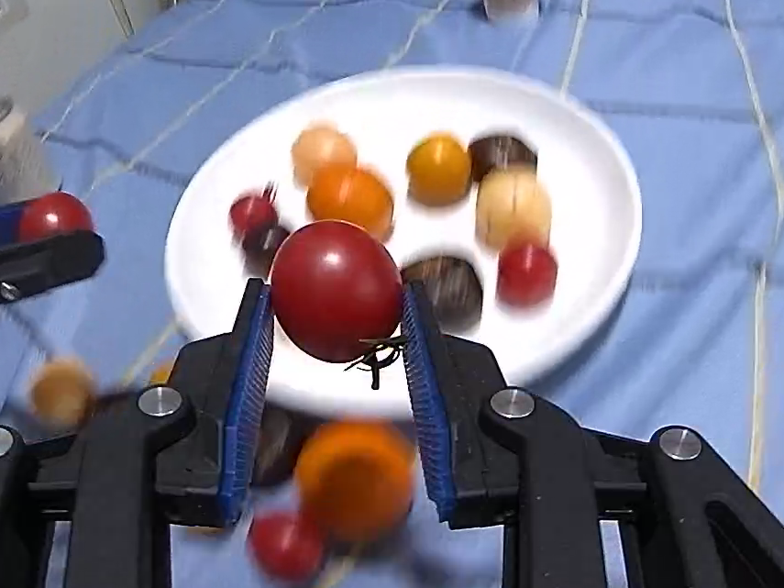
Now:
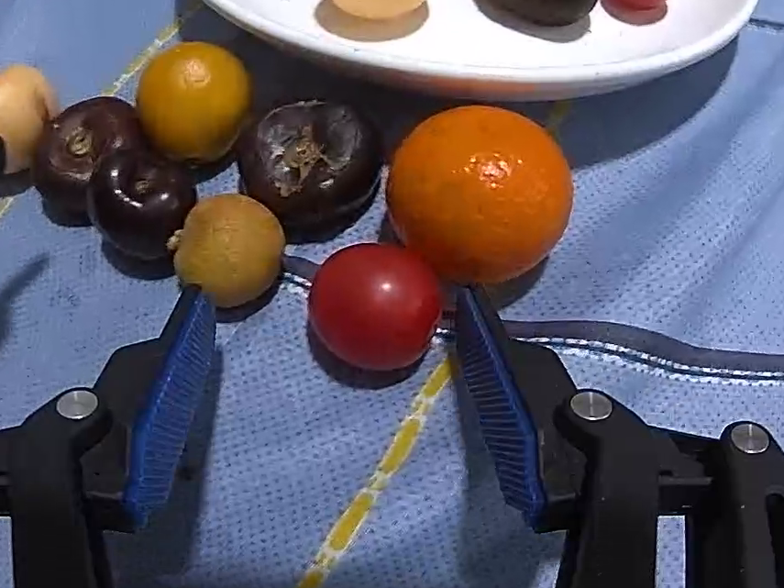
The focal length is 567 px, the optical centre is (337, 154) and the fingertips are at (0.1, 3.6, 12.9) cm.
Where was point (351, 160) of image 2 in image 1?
[276, 458]
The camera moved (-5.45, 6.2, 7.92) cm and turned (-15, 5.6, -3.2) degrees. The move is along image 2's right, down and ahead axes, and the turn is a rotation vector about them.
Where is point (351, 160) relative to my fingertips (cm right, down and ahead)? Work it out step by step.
Same point in image 1: (276, 458)
Lens distortion: large, but it has little effect on this depth
Corrected for the turn = (276, 458) rotated by (15, -5.6, 3.2) degrees = (216, 285)
Shift in x = 216 − 351 = -135 px
Pixels from centre = 216 − 337 = -121 px
Depth = (focal length × move right − pixels from centre × move ahead) ÷ shift = (567 × (-5.45) − (-121) × 7.92) ÷ (-135) = (-3090.15 − (-958.32)) ÷ (-135) = -2131.83 ÷ (-135) = 15.8 cm
Right of the camera = (x − centre x) × depth ÷ focal length = (351 − 337) × 15.8 ÷ 567 = 0.4 cm
Down from the camera = (y − centre y) × depth ÷ focal length = (160 − 154) × 15.8 ÷ 567 = 0.2 cm
From the fingertips = (right, down, depth) − fingertips = (0.4, 0.2, 15.8) − (0.1, 3.6, 12.9) = (0.3, -3.4, 2.9) cm
Between the fingers? no
